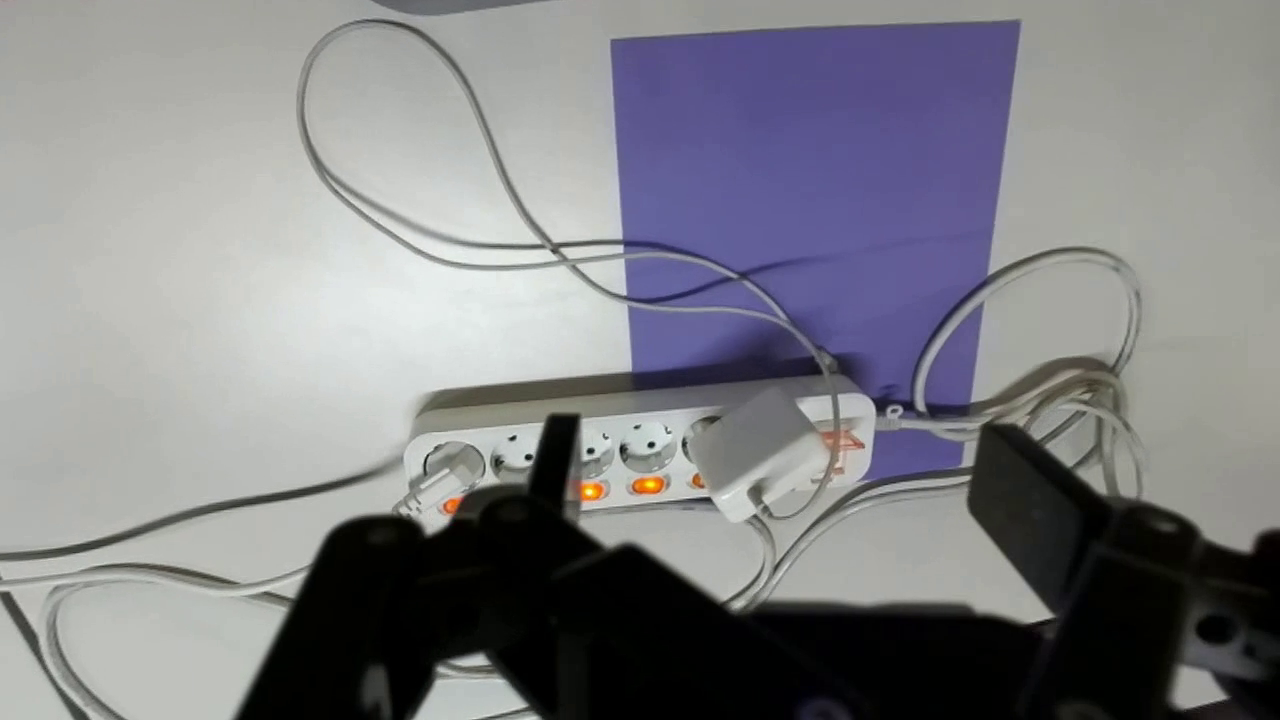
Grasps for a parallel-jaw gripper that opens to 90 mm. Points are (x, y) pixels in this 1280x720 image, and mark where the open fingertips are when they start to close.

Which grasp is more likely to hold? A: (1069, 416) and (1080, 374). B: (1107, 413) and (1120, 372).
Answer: A

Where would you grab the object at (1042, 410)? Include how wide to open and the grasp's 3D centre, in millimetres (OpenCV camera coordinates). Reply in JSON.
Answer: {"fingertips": [[1073, 417], [1076, 374]], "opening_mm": 38, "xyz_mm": [339, 26, 575]}

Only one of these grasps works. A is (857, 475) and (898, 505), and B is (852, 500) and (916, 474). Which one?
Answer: A

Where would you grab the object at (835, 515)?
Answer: [[874, 461], [894, 512]]

